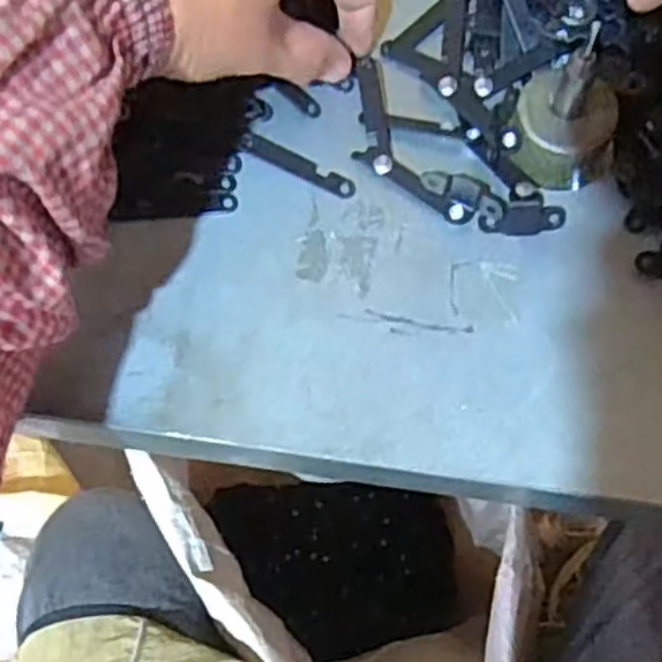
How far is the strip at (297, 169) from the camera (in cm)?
34.7
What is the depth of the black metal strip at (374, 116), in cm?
35.2
